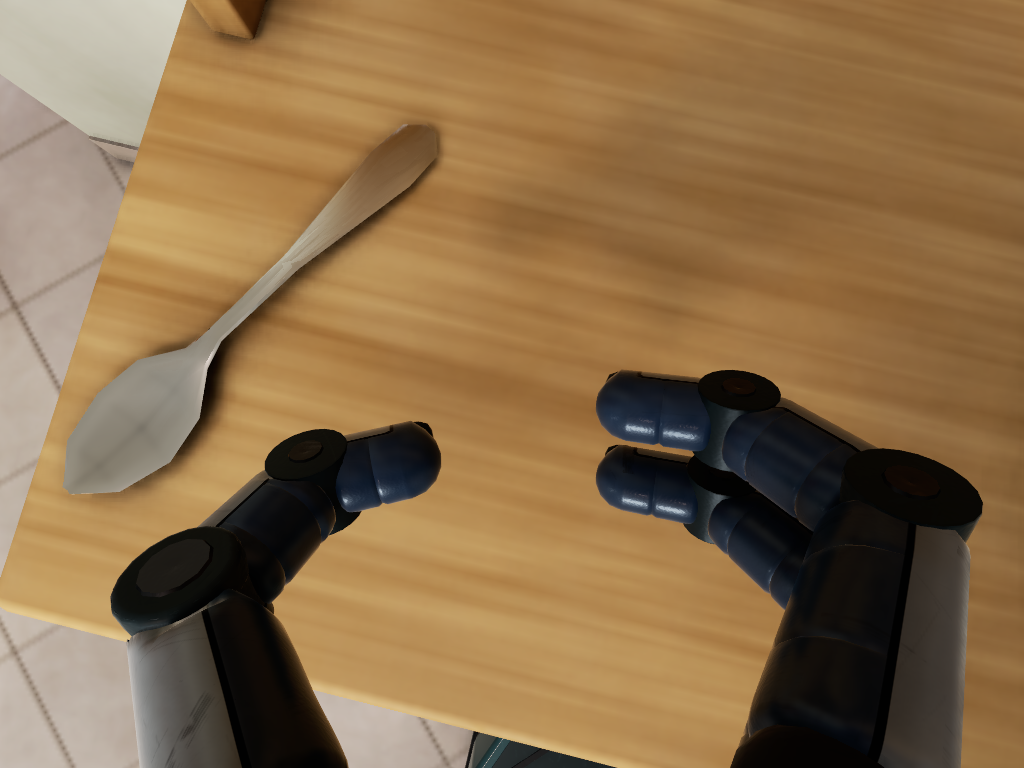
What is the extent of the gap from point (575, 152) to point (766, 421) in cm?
17.4

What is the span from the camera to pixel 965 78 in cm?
22.1

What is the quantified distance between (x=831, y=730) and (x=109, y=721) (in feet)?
4.85

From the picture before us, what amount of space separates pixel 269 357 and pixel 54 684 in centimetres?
135.2

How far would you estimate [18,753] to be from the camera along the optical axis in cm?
103.4

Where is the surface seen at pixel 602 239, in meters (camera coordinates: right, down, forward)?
(0.039, -0.062, 0.214)

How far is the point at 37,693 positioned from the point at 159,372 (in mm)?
1358

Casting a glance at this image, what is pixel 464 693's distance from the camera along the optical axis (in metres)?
0.20

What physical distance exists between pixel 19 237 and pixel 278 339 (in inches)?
55.09

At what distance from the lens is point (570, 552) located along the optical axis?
0.666 ft

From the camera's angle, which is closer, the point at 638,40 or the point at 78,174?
the point at 638,40

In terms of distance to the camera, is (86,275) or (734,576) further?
(86,275)

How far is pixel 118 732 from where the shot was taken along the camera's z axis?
3.404ft

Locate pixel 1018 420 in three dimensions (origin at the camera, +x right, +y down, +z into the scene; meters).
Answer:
(0.210, 0.015, 0.208)

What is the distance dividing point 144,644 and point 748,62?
28.0cm

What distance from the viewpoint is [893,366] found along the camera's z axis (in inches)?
8.27

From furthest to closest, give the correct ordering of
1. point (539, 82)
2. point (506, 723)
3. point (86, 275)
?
point (86, 275), point (539, 82), point (506, 723)

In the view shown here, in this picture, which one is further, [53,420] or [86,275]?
[86,275]

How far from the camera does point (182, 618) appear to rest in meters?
0.07

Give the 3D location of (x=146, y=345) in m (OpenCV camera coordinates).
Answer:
(-0.153, -0.016, 0.210)

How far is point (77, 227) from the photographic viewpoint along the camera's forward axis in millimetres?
1131

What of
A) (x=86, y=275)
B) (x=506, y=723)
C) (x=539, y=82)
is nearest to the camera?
(x=506, y=723)

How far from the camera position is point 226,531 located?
3.13 inches
